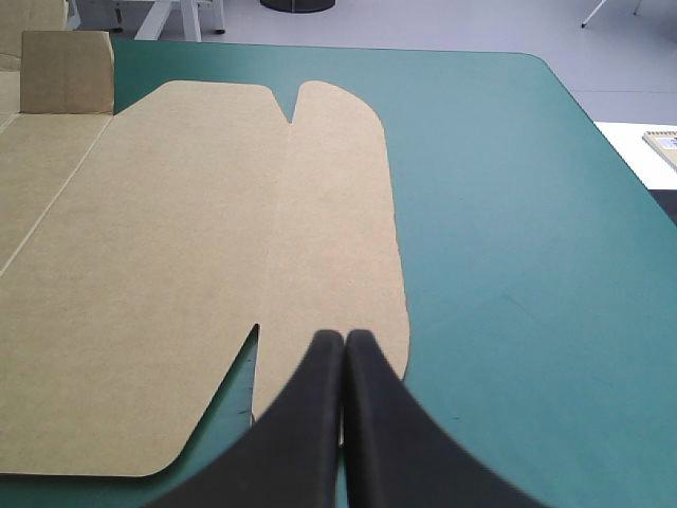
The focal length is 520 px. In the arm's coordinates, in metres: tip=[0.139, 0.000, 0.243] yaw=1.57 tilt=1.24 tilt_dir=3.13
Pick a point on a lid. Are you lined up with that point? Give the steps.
Lid: at (189, 233)
Going straight down, the gripper lands: below the picture
Offset right in the picture ≈ -0.111 m
Offset up in the picture ≈ 0.239 m
Picture right, in the arm's axes = (cos(yaw), sin(yaw)) = (cos(1.57), sin(1.57)) = (0.001, 1.000)
Picture up, in the arm's axes = (-sin(yaw), cos(yaw)) = (-1.000, 0.001)
Move = offset right × picture right + offset up × picture up = -0.111 × (0.001, 1.000) + 0.239 × (-1.000, 0.001) = (-0.239, -0.111) m
Goal = tip + move = (0.139, 0.000) + (-0.239, -0.111) = (-0.100, -0.111) m
Length of the move = √((-0.239)² + (-0.111)²) = 0.264 m
Lined up (within 0.02 m)? 0.264 ≥ 0.02, so no
